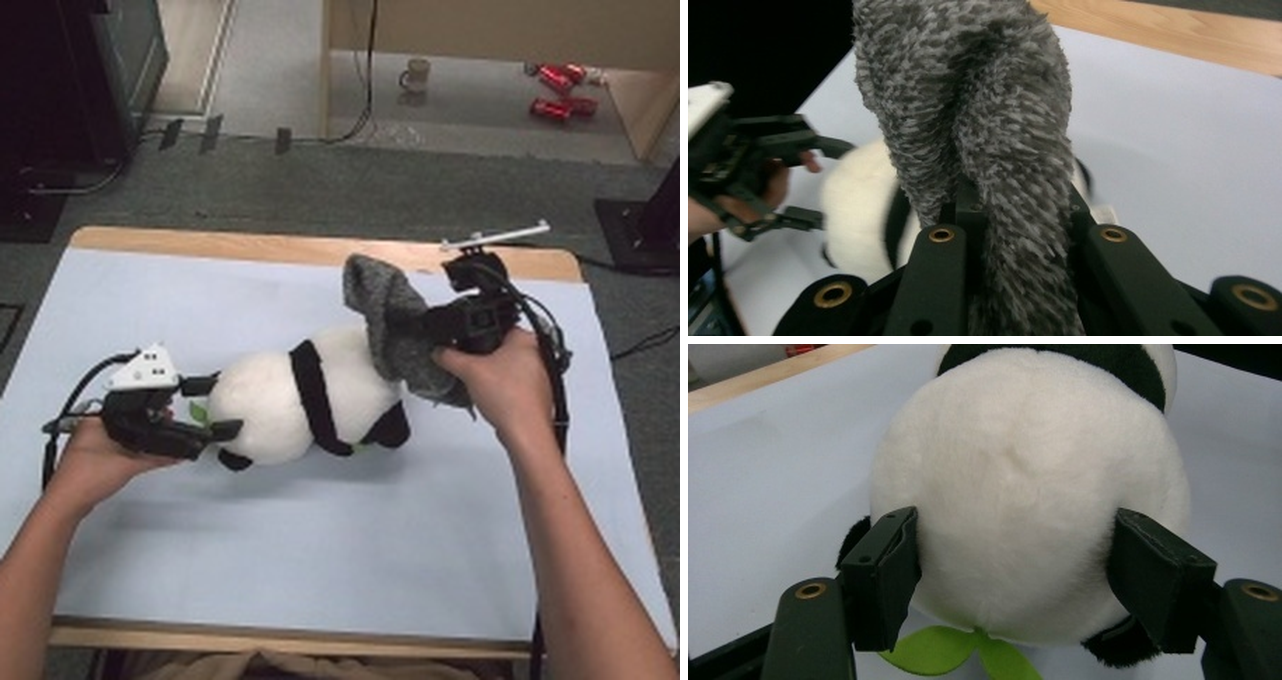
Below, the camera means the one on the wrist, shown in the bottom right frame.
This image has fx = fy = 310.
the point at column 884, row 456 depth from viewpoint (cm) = 11.3
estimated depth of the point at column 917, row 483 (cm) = 10.3
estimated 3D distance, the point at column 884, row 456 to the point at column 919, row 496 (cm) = 2.4
